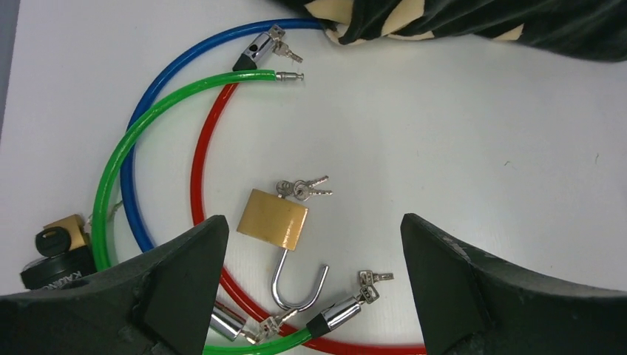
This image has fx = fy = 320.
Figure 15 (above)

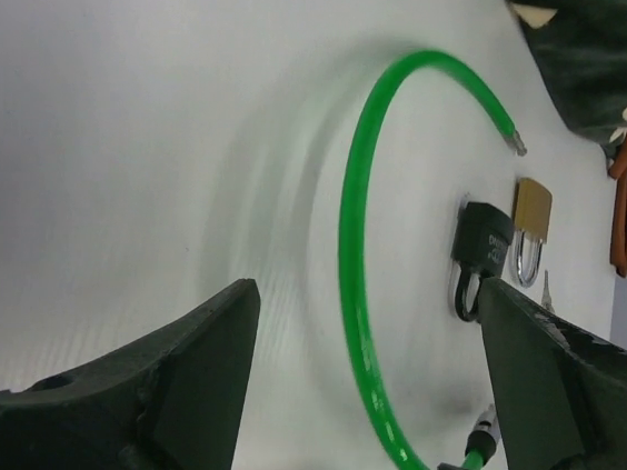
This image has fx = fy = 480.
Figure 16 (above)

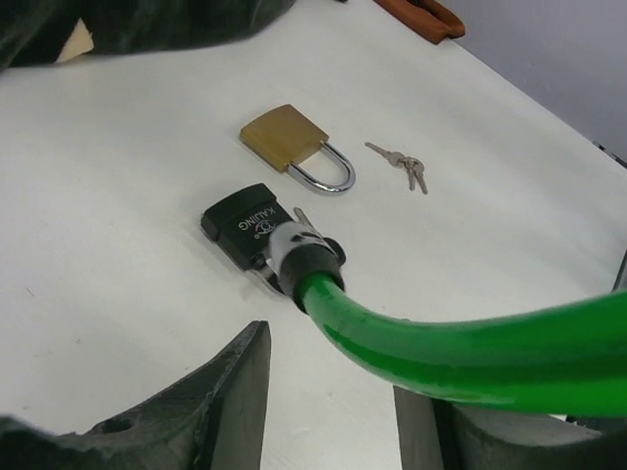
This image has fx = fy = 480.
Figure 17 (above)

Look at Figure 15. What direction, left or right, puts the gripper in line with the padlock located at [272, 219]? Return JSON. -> {"result": "left"}
